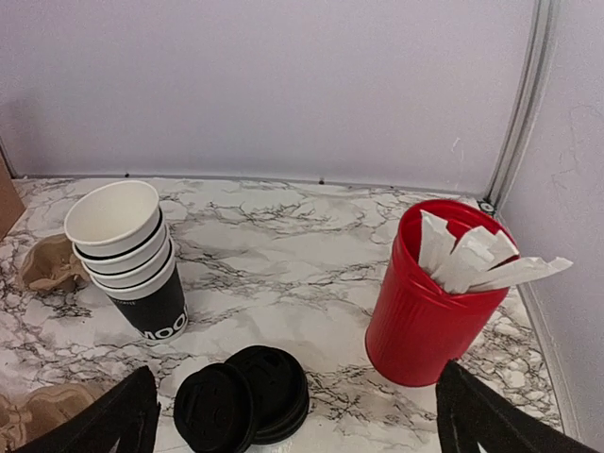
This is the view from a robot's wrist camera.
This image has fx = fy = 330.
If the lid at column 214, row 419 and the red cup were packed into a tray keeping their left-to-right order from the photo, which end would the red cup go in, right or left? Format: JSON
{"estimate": "right"}
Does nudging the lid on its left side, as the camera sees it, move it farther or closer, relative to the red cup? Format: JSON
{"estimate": "closer"}
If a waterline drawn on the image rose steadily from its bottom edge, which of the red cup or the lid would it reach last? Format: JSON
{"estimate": "the red cup"}
